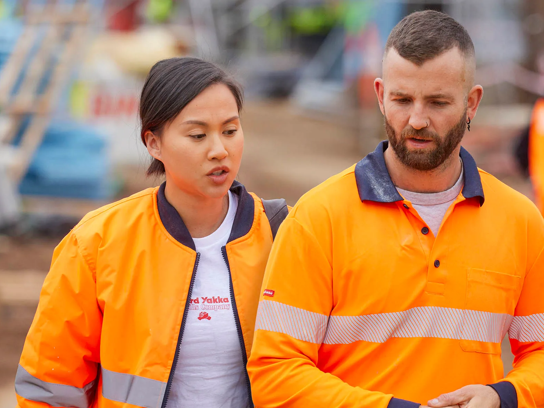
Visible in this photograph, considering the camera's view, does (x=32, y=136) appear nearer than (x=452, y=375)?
No

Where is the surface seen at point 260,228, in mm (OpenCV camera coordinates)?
(-36, 77, 4650)

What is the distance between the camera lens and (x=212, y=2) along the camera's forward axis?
43.2 metres

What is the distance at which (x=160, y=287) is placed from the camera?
429 centimetres

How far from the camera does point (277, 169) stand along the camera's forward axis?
2417 centimetres

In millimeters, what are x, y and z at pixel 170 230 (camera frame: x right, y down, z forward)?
(-305, 81, 4396)

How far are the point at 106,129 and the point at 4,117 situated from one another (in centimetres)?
190

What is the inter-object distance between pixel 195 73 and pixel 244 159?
68.8ft

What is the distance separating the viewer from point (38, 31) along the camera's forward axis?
19302 millimetres

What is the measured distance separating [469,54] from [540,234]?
0.62 meters

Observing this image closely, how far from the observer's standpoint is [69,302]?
13.7 feet

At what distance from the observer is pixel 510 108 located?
27.7 m

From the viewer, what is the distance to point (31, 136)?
18.1 metres

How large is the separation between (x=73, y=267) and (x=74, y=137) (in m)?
15.1

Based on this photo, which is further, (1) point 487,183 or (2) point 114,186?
(2) point 114,186

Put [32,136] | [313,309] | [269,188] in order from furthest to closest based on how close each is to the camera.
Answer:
[269,188], [32,136], [313,309]

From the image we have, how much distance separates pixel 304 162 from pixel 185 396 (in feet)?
70.3

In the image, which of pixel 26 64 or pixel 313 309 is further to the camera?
pixel 26 64

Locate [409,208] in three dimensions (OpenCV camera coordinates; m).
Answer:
(0.40, 0.01, 4.26)

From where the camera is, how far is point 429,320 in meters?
4.22

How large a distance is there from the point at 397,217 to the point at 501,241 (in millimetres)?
338

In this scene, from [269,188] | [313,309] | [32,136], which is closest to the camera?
[313,309]

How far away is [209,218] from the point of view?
15.1 ft
